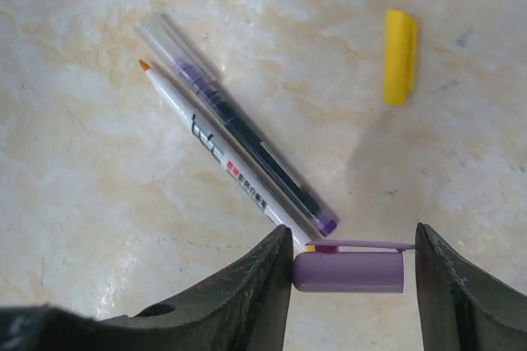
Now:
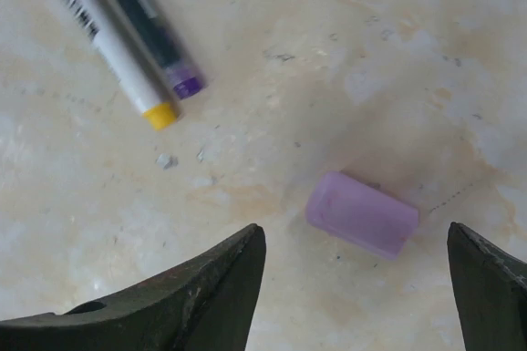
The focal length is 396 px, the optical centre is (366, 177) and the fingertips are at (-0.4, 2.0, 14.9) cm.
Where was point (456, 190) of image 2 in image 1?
out of view
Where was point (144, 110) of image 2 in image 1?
[301, 248]
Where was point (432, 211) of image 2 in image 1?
out of view
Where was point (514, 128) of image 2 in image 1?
out of view
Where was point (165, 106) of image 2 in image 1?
[315, 243]
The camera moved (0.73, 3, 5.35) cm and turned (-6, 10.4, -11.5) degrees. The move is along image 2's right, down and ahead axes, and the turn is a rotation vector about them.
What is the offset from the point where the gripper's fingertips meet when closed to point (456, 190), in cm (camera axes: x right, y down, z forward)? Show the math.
Same point in image 1: out of view, so can't triangulate
Depth ~ 16.2 cm
Right of the camera = (x - centre x) * depth / focal length = (456 - 366) * 16.2 / 396 = 3.7 cm
Down from the camera = (y - centre y) * depth / focal length = (190 - 177) * 16.2 / 396 = 0.5 cm
Offset = (right, down, depth) - fingertips = (3.7, 0.5, 16.2) - (-0.4, 2.0, 14.9) = (4.1, -1.5, 1.3) cm
Would the fingertips close on that exact spot? no
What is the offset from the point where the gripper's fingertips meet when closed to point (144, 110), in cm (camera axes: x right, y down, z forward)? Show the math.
Same point in image 1: (301, 248)
Lens distortion: small
With the camera's turn undone = (301, 248) rotated by (6, -10.4, 11.5) degrees = (216, 186)
Parallax in y = 186 - 110 = 76 px
Pixels from centre = 186 - 177 = 9 px
Depth = (focal length * move down - pixels from centre * move ahead) / parallax = (396 * 3 - 9 * 5.35) / 76 = (1188 - 48.15) / 76 = 1139.85 / 76 = 15.0 cm
Right of the camera = (x - centre x) * depth / focal length = (144 - 366) * 15.0 / 396 = -8.4 cm
Down from the camera = (y - centre y) * depth / focal length = (110 - 177) * 15.0 / 396 = -2.5 cm
Offset = (right, down, depth) - fingertips = (-8.4, -2.5, 15.0) - (-0.4, 2.0, 14.9) = (-8.0, -4.5, 0.1) cm
Would the fingertips close on that exact spot? no
